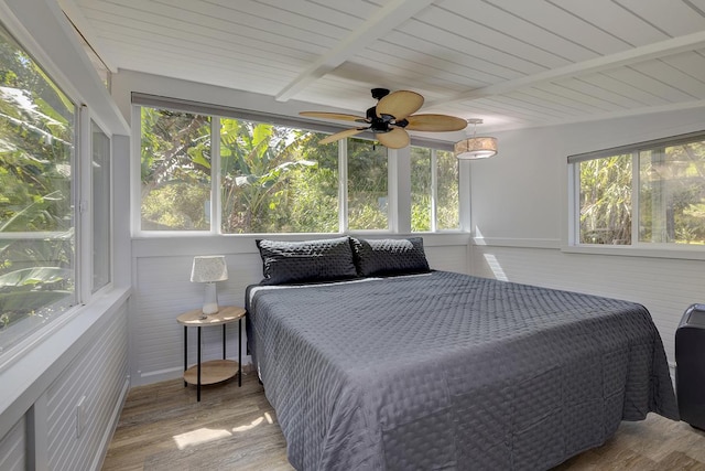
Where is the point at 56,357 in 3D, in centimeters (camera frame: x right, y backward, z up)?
(-96, -113, -40)

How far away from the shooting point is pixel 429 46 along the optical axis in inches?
82.0

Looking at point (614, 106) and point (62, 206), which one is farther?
point (614, 106)

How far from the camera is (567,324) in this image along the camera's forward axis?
163cm

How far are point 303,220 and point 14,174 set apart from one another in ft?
7.59

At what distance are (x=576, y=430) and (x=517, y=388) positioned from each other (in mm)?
524

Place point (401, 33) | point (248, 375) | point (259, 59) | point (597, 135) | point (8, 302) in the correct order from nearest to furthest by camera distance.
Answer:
point (8, 302) → point (401, 33) → point (259, 59) → point (248, 375) → point (597, 135)

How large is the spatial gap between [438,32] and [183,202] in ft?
7.43

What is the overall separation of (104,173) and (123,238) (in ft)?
1.59

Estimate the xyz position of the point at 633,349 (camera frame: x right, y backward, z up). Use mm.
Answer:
(1457, -1795, -588)

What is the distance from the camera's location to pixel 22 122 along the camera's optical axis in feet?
4.01

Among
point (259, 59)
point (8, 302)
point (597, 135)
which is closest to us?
point (8, 302)

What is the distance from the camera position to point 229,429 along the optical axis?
2041 millimetres

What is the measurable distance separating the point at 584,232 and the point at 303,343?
11.1 ft

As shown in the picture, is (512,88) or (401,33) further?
(512,88)

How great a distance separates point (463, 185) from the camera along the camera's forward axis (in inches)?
181

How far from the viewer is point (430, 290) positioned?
246 cm

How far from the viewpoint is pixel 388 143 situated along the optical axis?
8.81 feet

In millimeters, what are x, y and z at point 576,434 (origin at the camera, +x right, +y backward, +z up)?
(1024, -1583, -906)

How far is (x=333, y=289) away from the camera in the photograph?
252 cm

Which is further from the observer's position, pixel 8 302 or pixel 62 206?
pixel 62 206

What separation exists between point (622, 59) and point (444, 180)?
2.50m

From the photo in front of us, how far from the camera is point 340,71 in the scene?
247 cm
